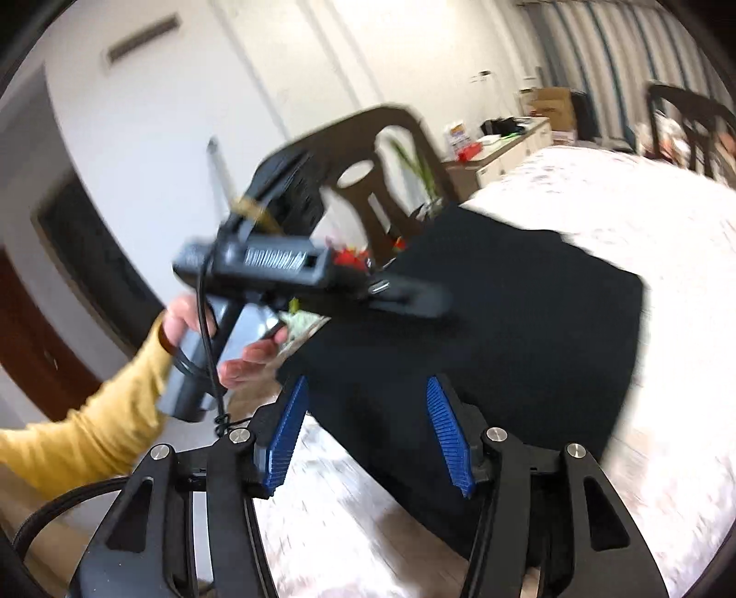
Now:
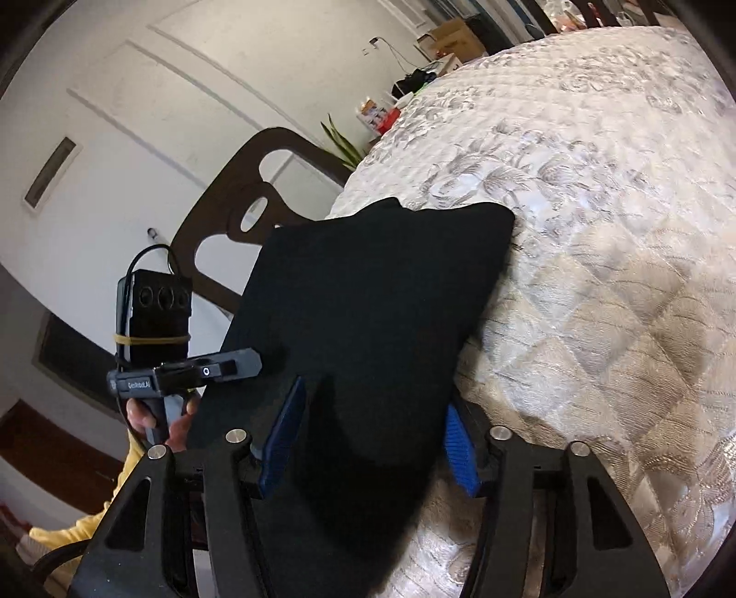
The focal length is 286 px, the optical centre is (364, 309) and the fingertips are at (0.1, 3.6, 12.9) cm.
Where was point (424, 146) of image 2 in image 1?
[561, 202]
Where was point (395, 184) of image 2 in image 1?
[544, 221]
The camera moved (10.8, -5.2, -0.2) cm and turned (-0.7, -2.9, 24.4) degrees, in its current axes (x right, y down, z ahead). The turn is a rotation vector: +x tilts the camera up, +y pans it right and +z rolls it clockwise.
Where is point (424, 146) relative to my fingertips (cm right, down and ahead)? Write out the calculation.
Same point in image 1: (561, 202)
Lens distortion: too large to triangulate
Estimated depth ≈ 23.0 cm
Right of the camera ≈ 5.6 cm
Down from the camera ≈ -15.2 cm
From the fingertips = (right, down, depth) - fingertips = (5.6, -15.2, 23.0) - (0.1, 3.6, 12.9) = (5.5, -18.8, 10.1) cm
Is that point where the fingertips would close? no
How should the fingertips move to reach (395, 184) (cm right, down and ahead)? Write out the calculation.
Same point in image 1: (544, 221)
Lens distortion: too large to triangulate
Estimated depth ≈ 22.6 cm
Right of the camera ≈ 2.7 cm
Down from the camera ≈ -10.7 cm
From the fingertips = (right, down, depth) - fingertips = (2.7, -10.7, 22.6) - (0.1, 3.6, 12.9) = (2.6, -14.3, 9.7) cm
Is that point where the fingertips would close? no
